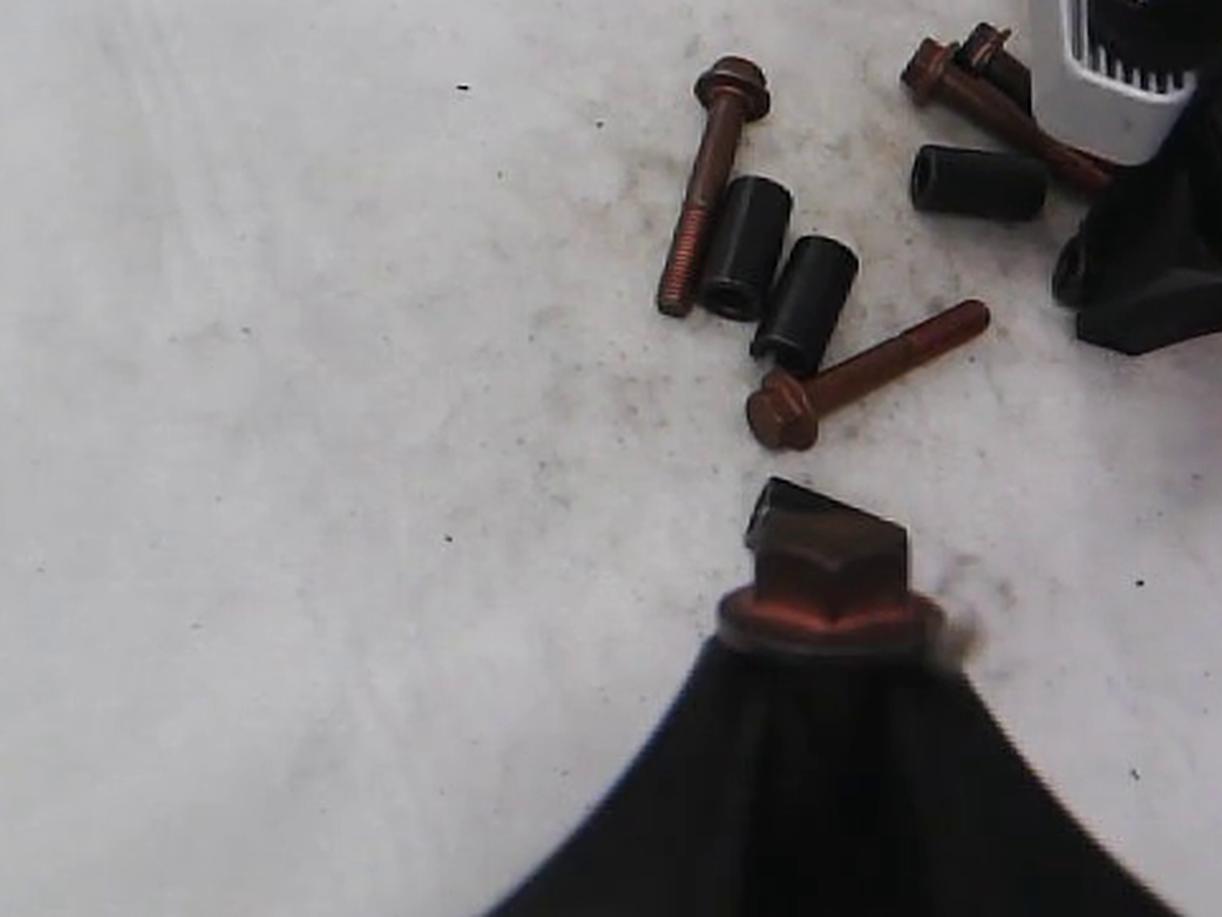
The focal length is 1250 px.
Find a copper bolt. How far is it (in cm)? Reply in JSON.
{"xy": [936, 80], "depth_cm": 35.2}
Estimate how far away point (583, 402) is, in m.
0.29
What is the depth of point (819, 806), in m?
0.10
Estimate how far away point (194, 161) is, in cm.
29.4
